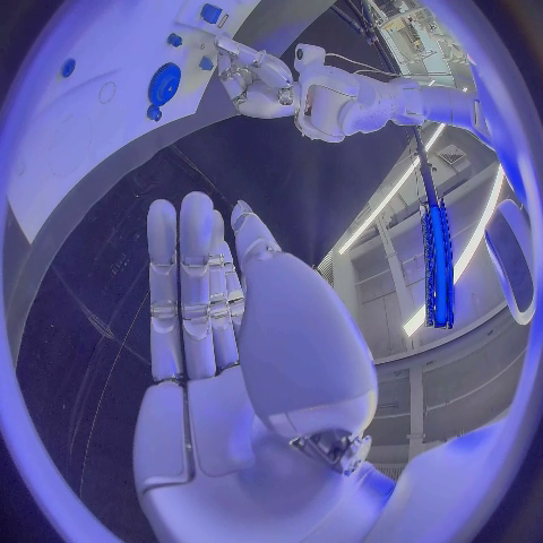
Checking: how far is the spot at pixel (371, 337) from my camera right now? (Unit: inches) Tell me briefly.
The depth of the spot at pixel (371, 337) is 86.3 in.

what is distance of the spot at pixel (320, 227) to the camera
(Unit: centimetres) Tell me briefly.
The range from the camera to the spot at pixel (320, 227) is 128.1 cm.

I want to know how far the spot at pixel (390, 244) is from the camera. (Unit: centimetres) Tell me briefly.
The distance between the lens and the spot at pixel (390, 244) is 200.8 cm.

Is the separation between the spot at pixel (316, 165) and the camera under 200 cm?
yes

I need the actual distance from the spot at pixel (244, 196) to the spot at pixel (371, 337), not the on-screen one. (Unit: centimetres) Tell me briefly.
Going straight from the spot at pixel (244, 196) to the spot at pixel (371, 337) covers 266.9 cm.

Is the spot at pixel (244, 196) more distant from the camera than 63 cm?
yes

